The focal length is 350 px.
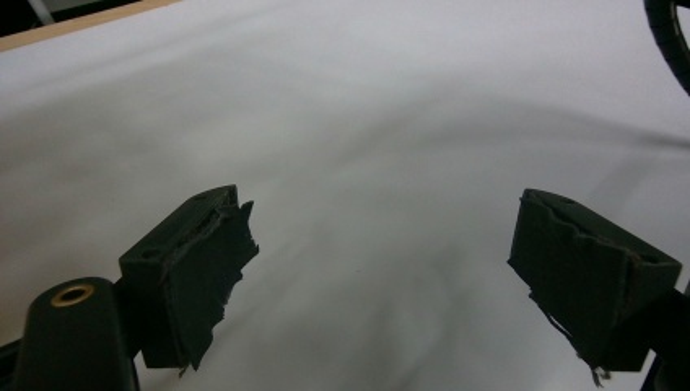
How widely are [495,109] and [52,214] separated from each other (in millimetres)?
301

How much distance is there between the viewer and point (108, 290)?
0.06m

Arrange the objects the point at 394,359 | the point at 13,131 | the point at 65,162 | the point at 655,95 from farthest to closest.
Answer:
the point at 655,95 → the point at 13,131 → the point at 65,162 → the point at 394,359

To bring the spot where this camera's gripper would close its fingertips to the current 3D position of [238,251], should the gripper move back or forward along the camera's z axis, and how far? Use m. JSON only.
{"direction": "back", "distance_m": 0.020}

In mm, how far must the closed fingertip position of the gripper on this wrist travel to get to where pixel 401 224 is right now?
86

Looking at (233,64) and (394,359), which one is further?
(233,64)

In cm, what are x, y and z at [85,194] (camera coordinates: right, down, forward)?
(-15.7, -0.1, 21.2)

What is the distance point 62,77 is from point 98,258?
0.21m

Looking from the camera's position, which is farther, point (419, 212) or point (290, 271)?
point (419, 212)

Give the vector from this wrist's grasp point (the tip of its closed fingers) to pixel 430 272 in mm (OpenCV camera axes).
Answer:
(33, 31, 62)

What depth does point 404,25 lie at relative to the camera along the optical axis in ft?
1.21

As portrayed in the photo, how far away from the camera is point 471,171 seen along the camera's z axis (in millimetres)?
223

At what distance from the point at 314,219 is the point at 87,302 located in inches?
5.54

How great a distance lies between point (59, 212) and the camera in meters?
0.20

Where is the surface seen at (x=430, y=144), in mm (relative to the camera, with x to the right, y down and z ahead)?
(58, -35, 241)

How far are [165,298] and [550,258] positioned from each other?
0.08 metres

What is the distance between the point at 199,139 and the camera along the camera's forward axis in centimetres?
24.6

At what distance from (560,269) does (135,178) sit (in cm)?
23.2

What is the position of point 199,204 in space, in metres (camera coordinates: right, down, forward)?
(-0.036, 0.002, 0.088)

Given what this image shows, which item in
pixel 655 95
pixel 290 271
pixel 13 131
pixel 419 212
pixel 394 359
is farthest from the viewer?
pixel 655 95

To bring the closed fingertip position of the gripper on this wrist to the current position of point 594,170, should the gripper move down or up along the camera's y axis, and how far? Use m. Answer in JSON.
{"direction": "up", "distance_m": 0.024}

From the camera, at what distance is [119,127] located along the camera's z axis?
0.840ft

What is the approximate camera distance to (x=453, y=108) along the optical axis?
269 mm

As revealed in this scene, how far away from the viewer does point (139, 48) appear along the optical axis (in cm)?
33.9

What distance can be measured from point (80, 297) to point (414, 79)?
0.28m

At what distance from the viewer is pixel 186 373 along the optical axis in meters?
0.14

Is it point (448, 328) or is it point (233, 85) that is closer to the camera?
point (448, 328)
